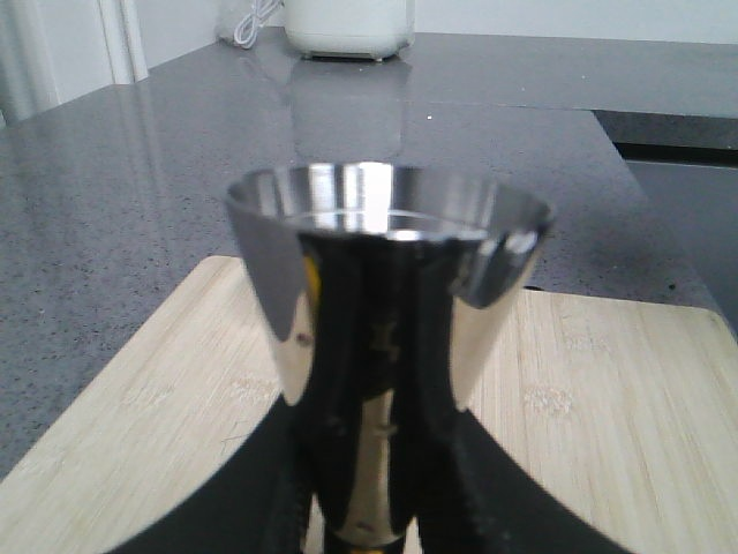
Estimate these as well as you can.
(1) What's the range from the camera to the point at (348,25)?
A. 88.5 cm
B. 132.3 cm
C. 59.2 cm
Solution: A
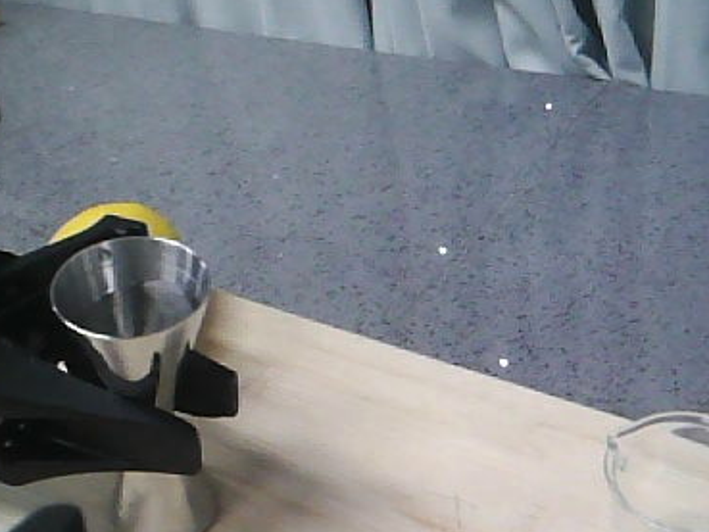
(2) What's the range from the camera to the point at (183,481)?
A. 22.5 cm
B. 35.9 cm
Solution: B
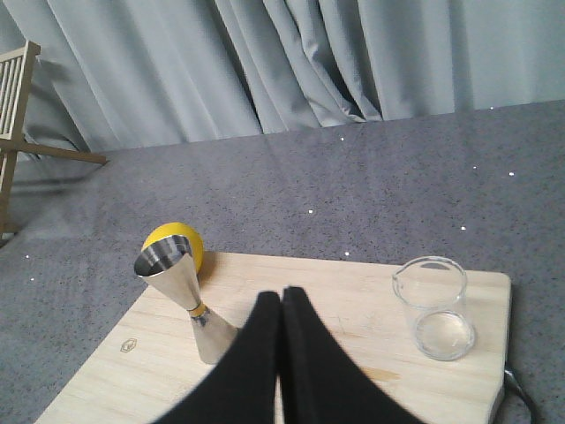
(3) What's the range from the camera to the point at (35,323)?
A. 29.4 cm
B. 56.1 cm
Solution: B
